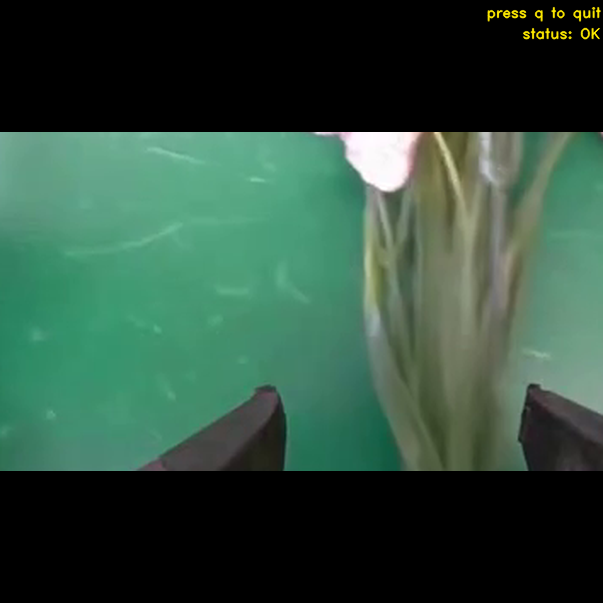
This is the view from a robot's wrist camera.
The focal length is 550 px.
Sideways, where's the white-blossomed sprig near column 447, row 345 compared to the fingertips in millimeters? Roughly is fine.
12 mm right
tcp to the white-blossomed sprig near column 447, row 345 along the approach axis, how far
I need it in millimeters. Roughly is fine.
28 mm
